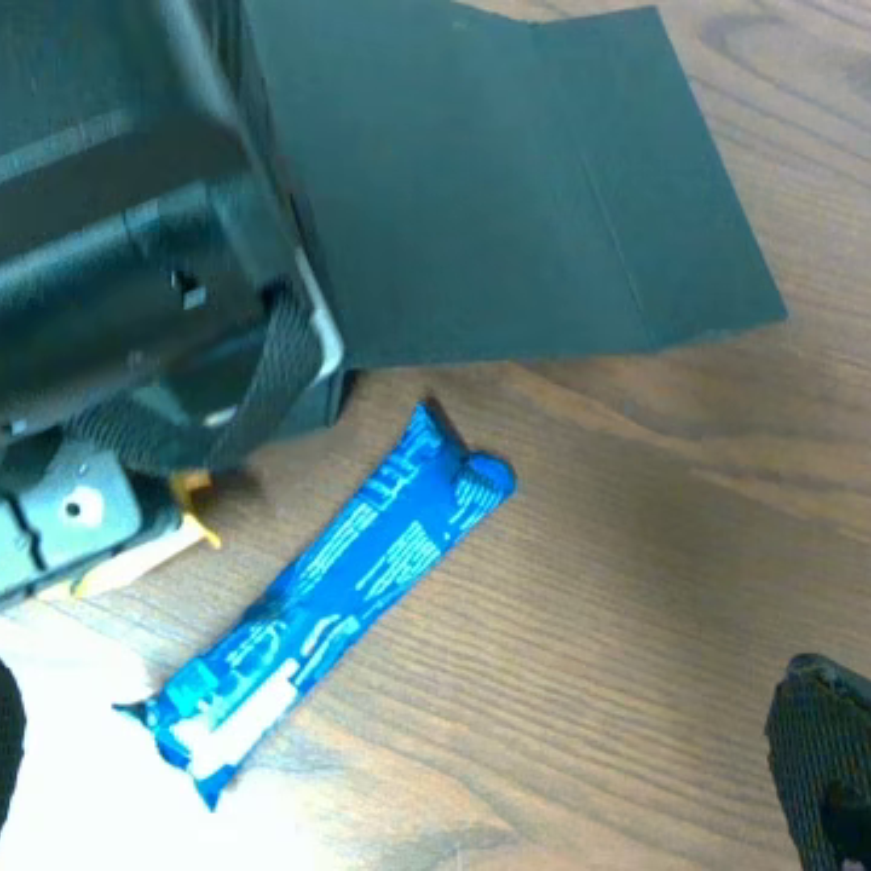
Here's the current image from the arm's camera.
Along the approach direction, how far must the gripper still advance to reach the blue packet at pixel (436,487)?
0.212 m ahead.
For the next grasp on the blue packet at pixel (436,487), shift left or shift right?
Right, that's it.
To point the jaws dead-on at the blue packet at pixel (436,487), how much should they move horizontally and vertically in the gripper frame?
The gripper should go 0.020 m to the right and 0.083 m down.
